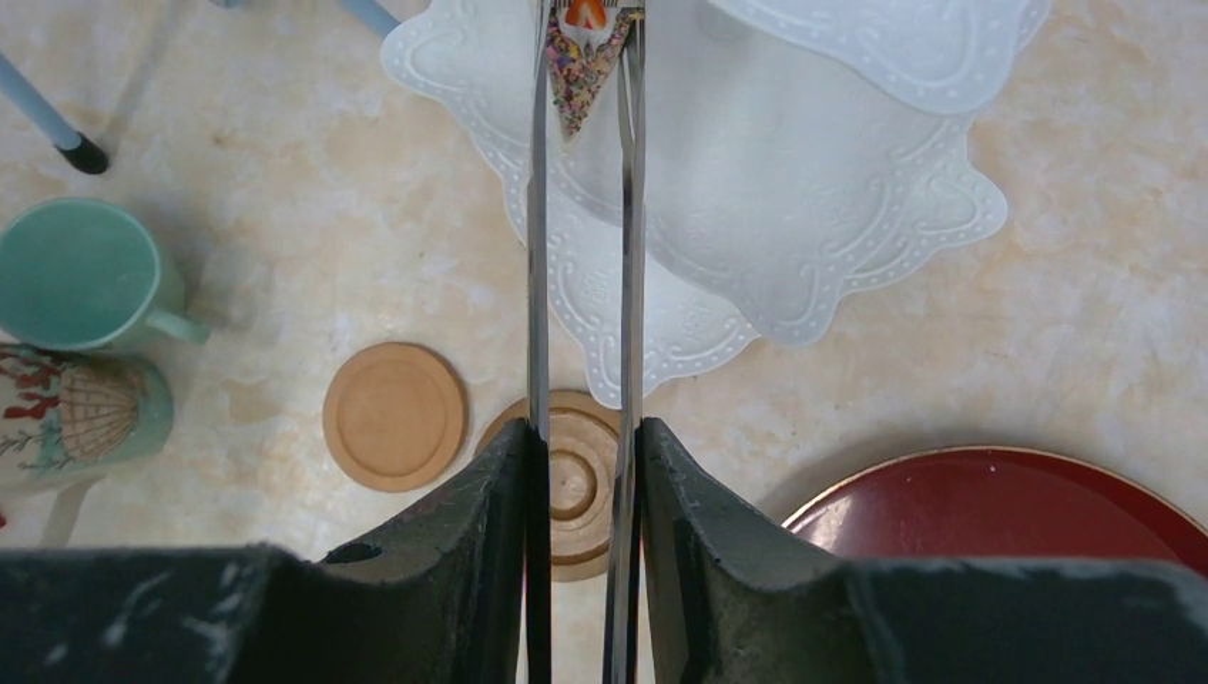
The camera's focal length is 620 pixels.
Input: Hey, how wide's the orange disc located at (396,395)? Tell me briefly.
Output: Just about 3 in.
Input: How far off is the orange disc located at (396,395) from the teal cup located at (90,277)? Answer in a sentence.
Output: I'd say 8 in.
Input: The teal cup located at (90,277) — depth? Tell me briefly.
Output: 15 in from the camera.
